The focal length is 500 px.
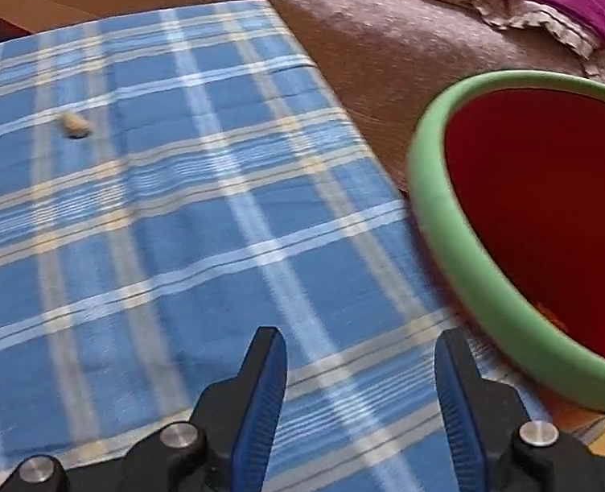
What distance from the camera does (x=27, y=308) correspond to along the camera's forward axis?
206mm

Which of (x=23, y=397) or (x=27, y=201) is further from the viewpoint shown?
(x=27, y=201)

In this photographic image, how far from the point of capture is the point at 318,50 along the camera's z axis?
0.683m

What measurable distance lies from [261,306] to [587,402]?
15.8 cm

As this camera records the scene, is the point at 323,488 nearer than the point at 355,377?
Yes

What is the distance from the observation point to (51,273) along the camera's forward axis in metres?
0.219

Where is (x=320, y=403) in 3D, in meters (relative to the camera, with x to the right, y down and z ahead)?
(0.006, 0.064, 0.195)

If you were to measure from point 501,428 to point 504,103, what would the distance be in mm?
290

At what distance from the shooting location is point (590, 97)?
0.311m

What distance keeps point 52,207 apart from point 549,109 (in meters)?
0.338

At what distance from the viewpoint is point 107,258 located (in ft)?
0.746

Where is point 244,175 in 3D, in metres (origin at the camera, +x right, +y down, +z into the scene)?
(-0.032, -0.038, 0.268)

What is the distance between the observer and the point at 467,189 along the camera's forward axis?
366 mm

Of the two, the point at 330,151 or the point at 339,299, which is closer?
the point at 339,299

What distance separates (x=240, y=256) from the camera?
0.772 feet

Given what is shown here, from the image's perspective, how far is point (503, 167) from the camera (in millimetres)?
360

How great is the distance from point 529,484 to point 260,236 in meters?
0.190

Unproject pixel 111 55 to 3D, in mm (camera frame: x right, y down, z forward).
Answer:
(-146, -138, 330)

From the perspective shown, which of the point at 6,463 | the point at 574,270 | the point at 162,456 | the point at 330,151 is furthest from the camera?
the point at 574,270

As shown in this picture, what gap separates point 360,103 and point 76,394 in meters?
0.620

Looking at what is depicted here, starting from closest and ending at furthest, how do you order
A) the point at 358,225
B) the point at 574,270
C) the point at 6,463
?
the point at 6,463, the point at 358,225, the point at 574,270

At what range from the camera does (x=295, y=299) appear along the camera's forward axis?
0.223m

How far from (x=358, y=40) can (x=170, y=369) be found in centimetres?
57.7
